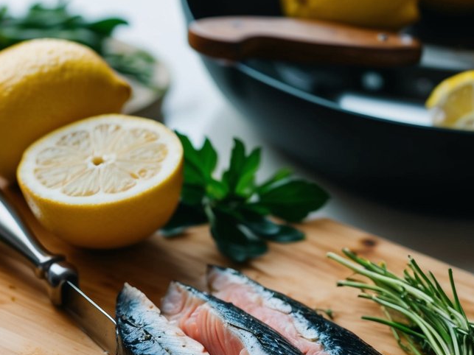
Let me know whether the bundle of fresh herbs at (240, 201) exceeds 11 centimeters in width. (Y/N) N
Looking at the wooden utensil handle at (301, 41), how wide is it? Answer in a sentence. To fit around the wooden utensil handle at (301, 41), the fingers should spread 2.2 centimeters.
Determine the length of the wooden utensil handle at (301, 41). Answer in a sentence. The maximum extent of the wooden utensil handle at (301, 41) is roughly 12.2 centimeters.
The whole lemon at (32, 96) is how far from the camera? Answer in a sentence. In this image, the depth of the whole lemon at (32, 96) is roughly 68.6 centimeters.
